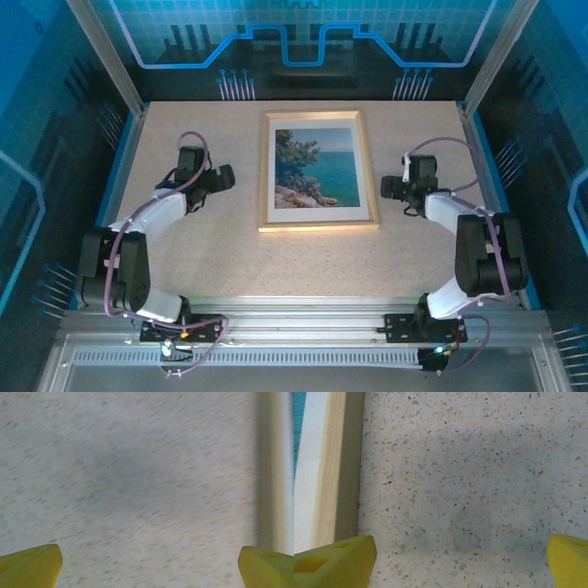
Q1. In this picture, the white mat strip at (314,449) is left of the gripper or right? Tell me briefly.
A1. From what I can see, left.

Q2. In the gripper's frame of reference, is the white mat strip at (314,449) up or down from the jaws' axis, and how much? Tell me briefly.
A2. Roughly 18 mm up.

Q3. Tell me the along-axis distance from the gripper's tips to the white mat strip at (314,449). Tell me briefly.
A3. About 82 mm.

